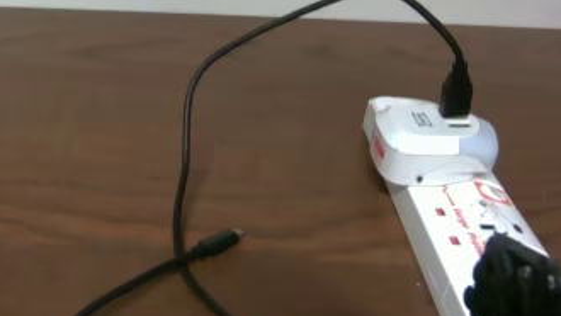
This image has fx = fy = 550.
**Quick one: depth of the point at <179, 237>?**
32.5 centimeters

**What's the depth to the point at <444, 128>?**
35.0 centimeters

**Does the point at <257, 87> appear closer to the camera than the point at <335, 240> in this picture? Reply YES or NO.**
NO

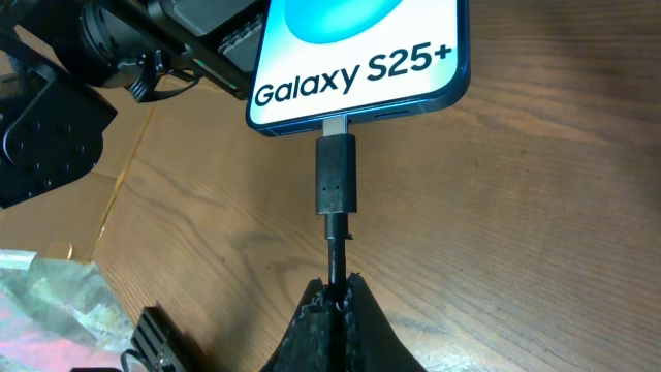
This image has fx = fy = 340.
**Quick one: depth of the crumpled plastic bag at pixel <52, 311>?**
77.5 centimeters

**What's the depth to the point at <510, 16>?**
31.8 centimeters

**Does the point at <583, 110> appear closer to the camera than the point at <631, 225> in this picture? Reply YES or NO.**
NO

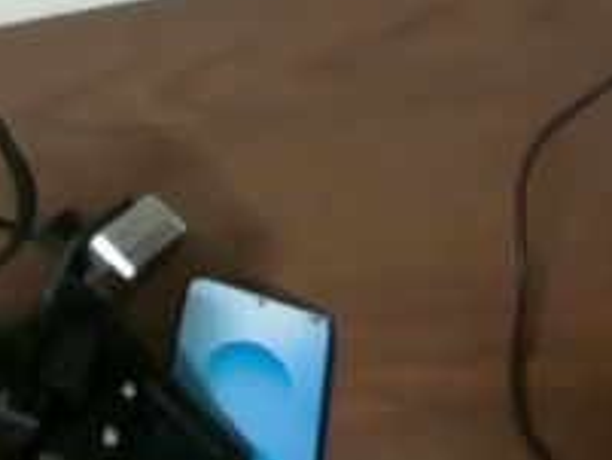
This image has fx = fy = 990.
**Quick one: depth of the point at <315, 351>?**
47.4 centimeters

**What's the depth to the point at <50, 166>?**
63.3 centimeters

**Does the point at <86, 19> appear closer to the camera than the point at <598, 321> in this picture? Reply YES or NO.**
NO

